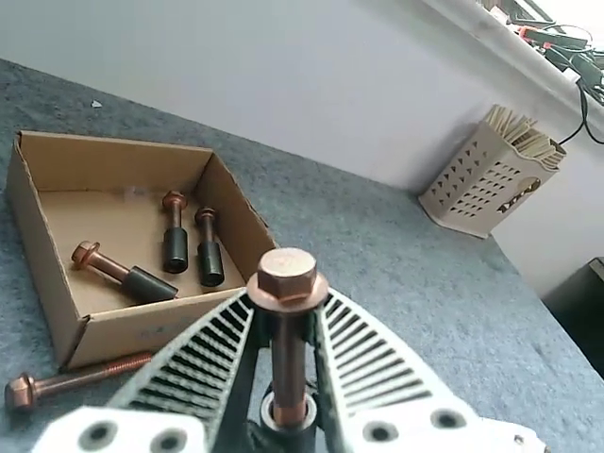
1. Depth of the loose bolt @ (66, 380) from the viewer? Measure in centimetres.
It's 22.5 centimetres away.
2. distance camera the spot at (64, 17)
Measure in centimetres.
About 39.3 centimetres.
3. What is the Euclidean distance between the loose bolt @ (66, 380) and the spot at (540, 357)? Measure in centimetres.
Around 52.8 centimetres.
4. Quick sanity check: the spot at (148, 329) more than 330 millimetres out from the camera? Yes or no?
No.
